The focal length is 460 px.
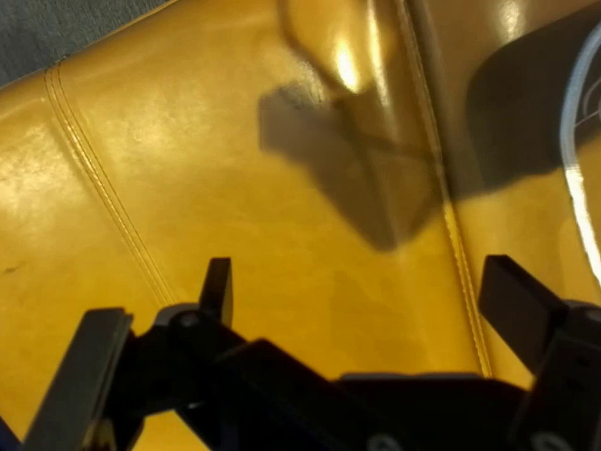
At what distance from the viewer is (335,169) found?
0.932ft

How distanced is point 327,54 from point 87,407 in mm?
225

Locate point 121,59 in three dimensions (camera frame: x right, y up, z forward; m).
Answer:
(-0.113, 0.106, 0.286)

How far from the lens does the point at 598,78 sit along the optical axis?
24.2 centimetres

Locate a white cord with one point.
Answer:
[568,141]

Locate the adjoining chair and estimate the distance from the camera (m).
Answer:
(527, 238), 0.282 m

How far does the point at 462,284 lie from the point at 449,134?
0.323ft

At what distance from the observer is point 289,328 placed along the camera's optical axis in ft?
1.119

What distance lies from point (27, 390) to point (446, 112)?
0.410 m

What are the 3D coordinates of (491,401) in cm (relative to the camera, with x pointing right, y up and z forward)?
(3.6, -3.3, 8.9)

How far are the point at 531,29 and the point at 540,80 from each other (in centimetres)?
2.6

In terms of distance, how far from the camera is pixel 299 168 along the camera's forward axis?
0.288m

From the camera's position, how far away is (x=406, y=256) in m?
0.299

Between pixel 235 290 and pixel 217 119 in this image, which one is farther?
pixel 235 290

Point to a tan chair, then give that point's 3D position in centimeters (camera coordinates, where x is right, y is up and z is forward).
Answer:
[220,188], at (-5.4, 2.5, 30.6)

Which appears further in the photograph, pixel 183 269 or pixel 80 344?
pixel 183 269

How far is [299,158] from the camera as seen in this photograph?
11.26 inches

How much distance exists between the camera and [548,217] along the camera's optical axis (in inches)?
10.83

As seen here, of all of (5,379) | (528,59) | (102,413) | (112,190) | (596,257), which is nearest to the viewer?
(102,413)

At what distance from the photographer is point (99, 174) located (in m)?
0.318
